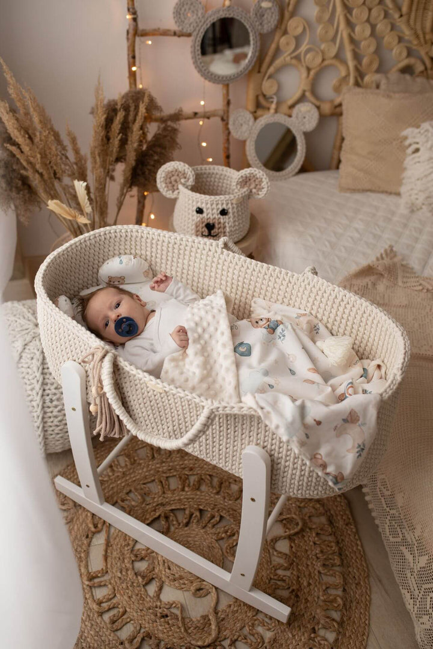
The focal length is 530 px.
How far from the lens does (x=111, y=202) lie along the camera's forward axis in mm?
2172

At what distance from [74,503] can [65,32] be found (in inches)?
59.7

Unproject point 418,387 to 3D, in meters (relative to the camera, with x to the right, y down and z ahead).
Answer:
(0.53, 0.17, 1.39)

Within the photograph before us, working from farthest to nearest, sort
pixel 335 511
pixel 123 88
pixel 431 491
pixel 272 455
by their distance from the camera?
pixel 123 88 → pixel 335 511 → pixel 431 491 → pixel 272 455

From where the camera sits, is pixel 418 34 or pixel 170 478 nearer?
pixel 170 478

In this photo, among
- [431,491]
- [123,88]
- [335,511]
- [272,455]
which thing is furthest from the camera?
[123,88]

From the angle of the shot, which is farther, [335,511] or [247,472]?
[335,511]

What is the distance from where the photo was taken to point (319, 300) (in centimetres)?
128

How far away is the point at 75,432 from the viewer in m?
1.24

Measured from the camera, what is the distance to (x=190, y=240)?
138 centimetres

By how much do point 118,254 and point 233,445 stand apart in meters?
0.68

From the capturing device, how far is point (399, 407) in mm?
1352

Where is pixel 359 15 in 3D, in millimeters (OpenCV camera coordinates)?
(536, -1156, 1985)

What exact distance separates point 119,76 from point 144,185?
0.46 metres

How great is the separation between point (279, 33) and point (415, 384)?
1.41 m

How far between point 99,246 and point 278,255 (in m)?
0.70

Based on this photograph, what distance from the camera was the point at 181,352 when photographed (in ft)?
4.00

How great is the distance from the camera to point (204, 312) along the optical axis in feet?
4.13

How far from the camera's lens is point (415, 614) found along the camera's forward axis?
113 centimetres

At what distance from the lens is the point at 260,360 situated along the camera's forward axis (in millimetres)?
1190

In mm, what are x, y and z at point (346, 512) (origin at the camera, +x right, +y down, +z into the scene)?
(348, 505, 1428)

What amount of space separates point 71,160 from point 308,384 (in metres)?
1.40

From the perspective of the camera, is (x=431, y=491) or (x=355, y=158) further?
(x=355, y=158)
